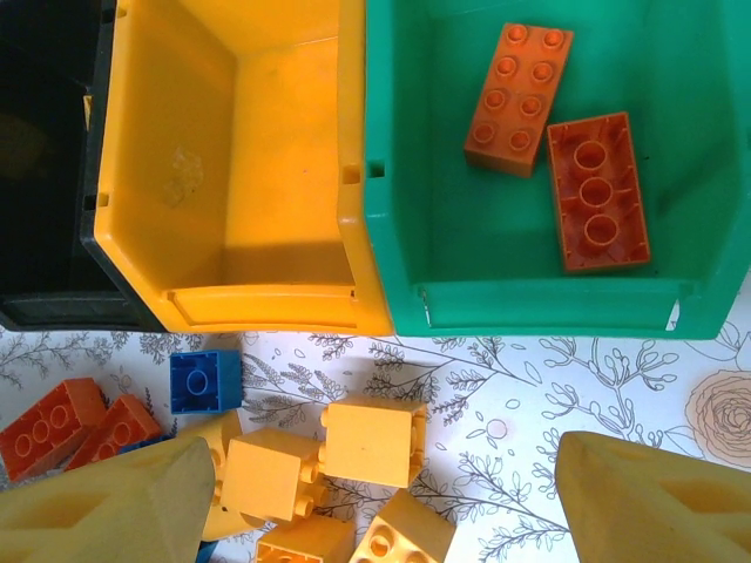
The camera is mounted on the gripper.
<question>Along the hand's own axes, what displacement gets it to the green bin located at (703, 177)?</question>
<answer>Right 4.2 inches, up 1.5 inches, forward 3.2 inches</answer>
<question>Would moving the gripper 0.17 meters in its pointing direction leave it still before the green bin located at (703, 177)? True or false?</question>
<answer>False</answer>
